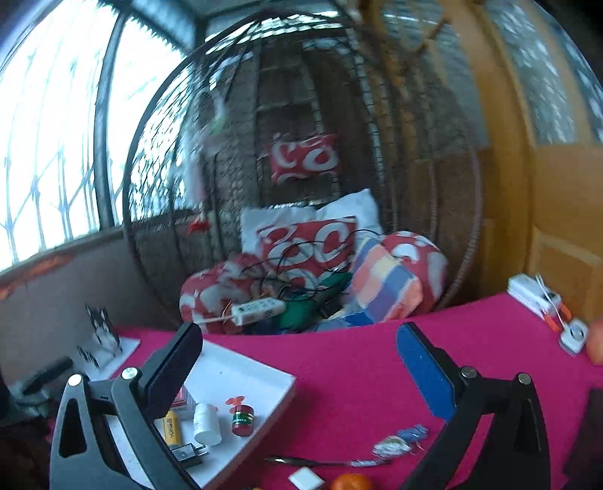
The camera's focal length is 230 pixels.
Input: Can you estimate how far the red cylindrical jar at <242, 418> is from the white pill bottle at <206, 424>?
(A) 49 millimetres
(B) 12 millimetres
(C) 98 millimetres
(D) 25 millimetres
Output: (A) 49 millimetres
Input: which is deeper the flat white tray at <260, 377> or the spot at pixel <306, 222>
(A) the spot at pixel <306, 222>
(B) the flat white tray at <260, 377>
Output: (A) the spot at pixel <306, 222>
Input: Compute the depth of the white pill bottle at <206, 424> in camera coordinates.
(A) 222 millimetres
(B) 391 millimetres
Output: (A) 222 millimetres
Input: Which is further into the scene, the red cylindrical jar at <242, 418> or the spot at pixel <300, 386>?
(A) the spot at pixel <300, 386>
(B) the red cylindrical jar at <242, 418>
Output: (A) the spot at pixel <300, 386>
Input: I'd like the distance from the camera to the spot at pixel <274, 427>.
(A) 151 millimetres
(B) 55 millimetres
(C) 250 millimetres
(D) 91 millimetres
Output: (C) 250 millimetres
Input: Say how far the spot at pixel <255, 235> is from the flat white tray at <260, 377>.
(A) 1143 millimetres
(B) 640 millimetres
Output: (B) 640 millimetres
